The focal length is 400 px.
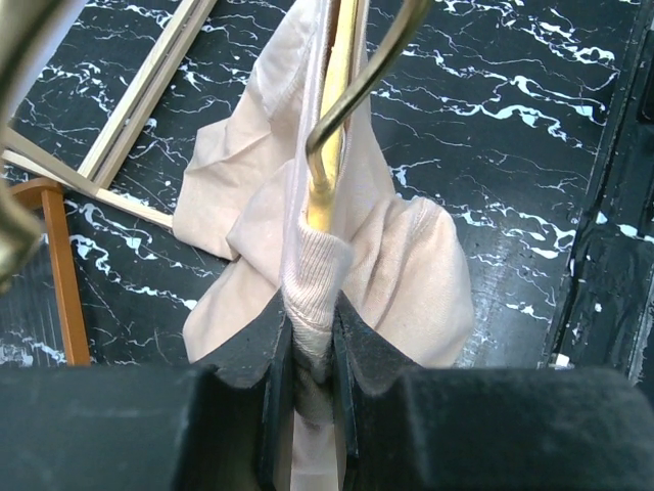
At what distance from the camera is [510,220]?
0.425m

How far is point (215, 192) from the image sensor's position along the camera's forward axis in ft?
1.396

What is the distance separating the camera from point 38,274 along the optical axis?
46.1cm

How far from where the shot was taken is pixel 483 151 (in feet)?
1.471

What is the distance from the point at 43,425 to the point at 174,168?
1.606ft

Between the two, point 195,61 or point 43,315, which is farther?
point 195,61

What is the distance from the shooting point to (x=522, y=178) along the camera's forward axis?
0.436m

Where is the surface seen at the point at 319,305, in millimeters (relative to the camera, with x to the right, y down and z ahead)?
(0, 16, 110)

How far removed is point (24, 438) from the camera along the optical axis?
0.099 feet

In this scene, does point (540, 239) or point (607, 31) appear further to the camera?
point (607, 31)

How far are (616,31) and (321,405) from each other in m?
0.587

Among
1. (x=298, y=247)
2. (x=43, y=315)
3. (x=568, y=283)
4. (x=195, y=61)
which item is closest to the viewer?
(x=298, y=247)

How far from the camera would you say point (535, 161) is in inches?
17.31

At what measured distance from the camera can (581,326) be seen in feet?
1.284

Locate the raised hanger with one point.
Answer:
[327, 143]

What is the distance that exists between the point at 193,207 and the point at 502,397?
432 mm

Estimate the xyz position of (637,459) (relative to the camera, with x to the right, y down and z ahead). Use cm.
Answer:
(2.3, 1.5, 2.9)

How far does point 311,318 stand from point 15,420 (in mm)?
82
